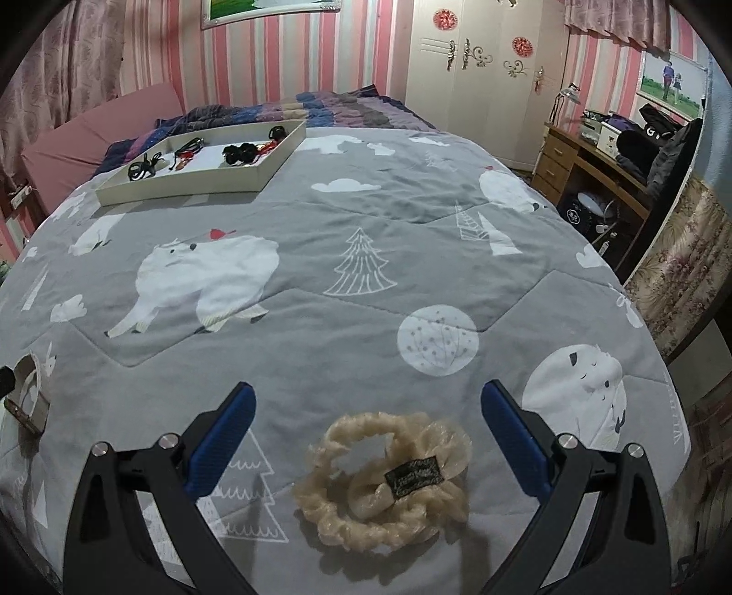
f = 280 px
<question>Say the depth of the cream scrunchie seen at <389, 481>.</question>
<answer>Approximately 11.4 cm</answer>
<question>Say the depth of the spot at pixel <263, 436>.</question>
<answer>Approximately 13.4 cm</answer>
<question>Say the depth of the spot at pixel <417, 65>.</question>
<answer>Approximately 166.6 cm</answer>
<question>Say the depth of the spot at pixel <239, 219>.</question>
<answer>Approximately 26.5 cm</answer>
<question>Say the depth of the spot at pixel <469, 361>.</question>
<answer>Approximately 17.3 cm</answer>
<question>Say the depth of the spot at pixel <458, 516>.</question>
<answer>Approximately 10.0 cm</answer>
